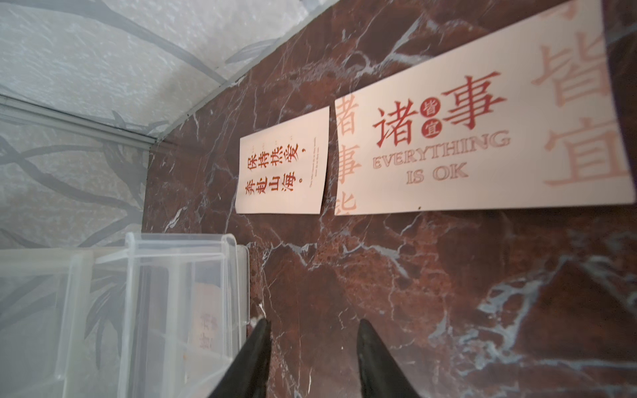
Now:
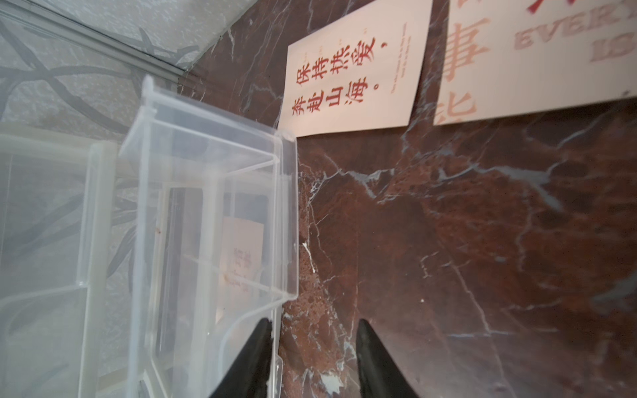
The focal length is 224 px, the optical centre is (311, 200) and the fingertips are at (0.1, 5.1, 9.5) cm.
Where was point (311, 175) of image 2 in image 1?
[262, 245]
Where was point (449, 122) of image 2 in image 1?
[342, 214]
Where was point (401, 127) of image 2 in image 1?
[316, 214]
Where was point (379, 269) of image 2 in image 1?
[313, 324]
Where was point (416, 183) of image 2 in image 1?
[330, 255]
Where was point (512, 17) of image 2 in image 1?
[370, 147]
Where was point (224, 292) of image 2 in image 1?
[187, 363]
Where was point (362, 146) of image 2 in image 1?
[295, 223]
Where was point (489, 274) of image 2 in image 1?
[377, 323]
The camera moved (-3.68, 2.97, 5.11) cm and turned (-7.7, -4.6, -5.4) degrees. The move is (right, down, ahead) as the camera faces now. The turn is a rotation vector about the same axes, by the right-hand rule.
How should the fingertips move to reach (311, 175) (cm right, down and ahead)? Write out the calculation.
Match in image 1: (262, 245)
Lens distortion: small, but non-square pixels can throw off triangulation
Depth by eye ≈ 20.4 cm
Right of the camera ≈ 0.0 cm
Down from the camera ≈ -2.1 cm
From the fingertips = (right, down, depth) - fingertips = (0.0, -2.1, 20.4) - (0.1, 5.1, 9.5) = (-0.1, -7.2, 10.9) cm
Between the fingers? no
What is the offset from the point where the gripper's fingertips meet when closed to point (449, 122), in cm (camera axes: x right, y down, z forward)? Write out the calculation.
Match in image 1: (342, 214)
Lens distortion: small
Without the rotation = (342, 214) rotated by (7.7, 4.6, 5.4) degrees = (361, 188)
Shift in x = 361 - 449 = -88 px
Pixels from centre = 361 - 311 = 50 px
Depth = (focal length × move right - pixels from centre × move ahead) / shift = (224 × (-3.68) - 50 × 5.11) / (-88) = (-824.32 - 255.5) / (-88) = -1079.82 / (-88) = 12.3 cm
Right of the camera ≈ 7.6 cm
Down from the camera ≈ -4.0 cm
From the fingertips = (right, down, depth) - fingertips = (7.6, -4.0, 12.3) - (0.1, 5.1, 9.5) = (7.5, -9.1, 2.8) cm
Between the fingers? no
